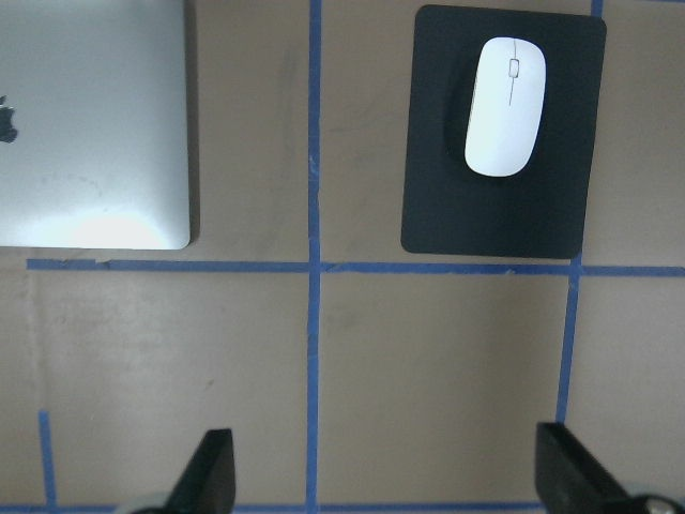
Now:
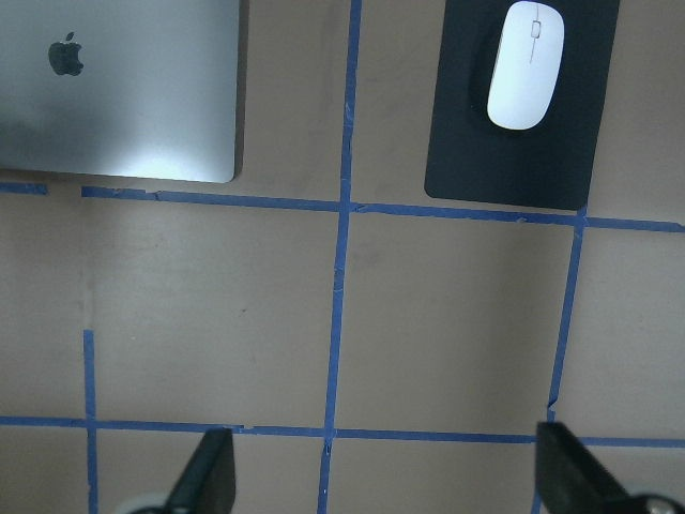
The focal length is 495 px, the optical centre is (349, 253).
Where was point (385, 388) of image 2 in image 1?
[370, 458]
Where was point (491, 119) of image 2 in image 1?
[470, 166]
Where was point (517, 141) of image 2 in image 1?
[500, 189]
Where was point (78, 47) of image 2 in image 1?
[11, 112]
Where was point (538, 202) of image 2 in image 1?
[527, 252]
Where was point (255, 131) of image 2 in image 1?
[211, 191]
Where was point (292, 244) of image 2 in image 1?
[259, 310]
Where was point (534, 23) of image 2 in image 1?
[512, 61]
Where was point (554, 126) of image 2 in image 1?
[541, 171]
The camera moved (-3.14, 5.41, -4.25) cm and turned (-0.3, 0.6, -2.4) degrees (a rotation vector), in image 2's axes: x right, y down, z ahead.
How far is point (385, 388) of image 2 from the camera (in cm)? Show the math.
In image 1: (370, 458)
Lens distortion: small
Without the rotation = (370, 458) rotated by (0.3, -0.6, 2.4) degrees = (356, 455)
Shift in y = 455 − 388 = 67 px
Pixels from centre = 455 − 253 = 202 px
Depth = (focal length × move down − pixels from centre × move ahead) ÷ shift = (495 × 5.41 − 202 × (-4.25)) ÷ 67 = (2677.95 − (-858.5)) ÷ 67 = 3536.45 ÷ 67 = 52.8 cm
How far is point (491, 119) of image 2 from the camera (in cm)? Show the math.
In image 1: (470, 166)
Lens distortion: small
Without the rotation = (470, 166) rotated by (0.3, -0.6, 2.4) degrees = (468, 169)
Shift in y = 169 − 119 = 50 px
Pixels from centre = 169 − 253 = -84 px
Depth = (focal length × move down − pixels from centre × move ahead) ÷ shift = (495 × 5.41 − (-84) × (-4.25)) ÷ 50 = (2677.95 − 357) ÷ 50 = 2320.95 ÷ 50 = 46.4 cm
